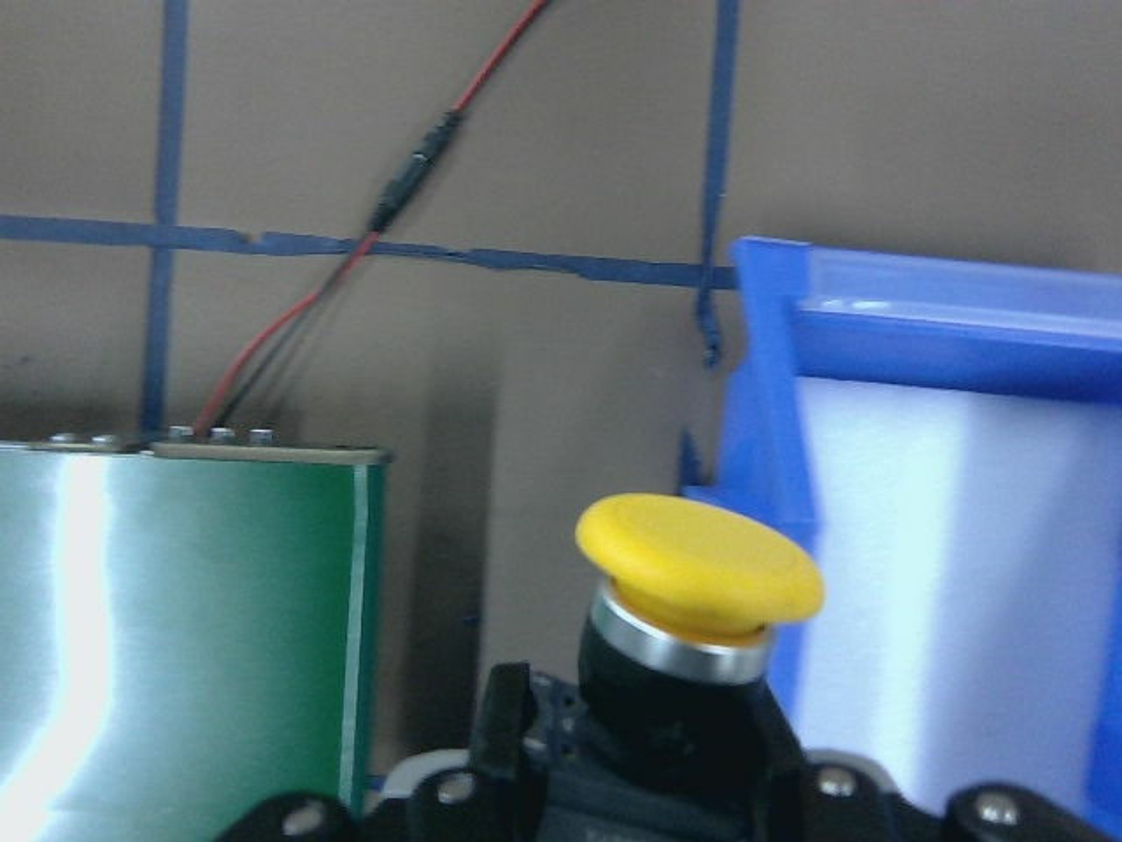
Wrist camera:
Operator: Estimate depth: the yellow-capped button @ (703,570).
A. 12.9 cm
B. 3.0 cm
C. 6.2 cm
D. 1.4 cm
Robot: A
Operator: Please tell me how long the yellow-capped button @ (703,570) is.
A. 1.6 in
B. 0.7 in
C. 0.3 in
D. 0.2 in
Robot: A
